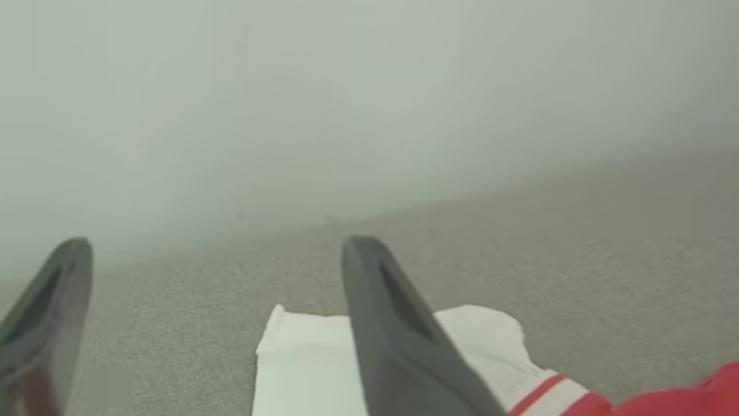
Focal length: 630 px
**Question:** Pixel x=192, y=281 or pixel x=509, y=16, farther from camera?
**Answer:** Pixel x=509, y=16.

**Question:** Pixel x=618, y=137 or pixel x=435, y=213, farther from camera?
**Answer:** Pixel x=618, y=137.

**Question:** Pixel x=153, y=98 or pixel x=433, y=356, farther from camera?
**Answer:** Pixel x=153, y=98.

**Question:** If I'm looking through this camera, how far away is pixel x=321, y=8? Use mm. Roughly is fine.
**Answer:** 492 millimeters.

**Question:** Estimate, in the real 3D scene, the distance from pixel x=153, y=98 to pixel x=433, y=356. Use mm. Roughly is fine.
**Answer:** 424 millimeters.

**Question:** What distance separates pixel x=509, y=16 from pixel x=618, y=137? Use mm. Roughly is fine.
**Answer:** 209 millimeters.

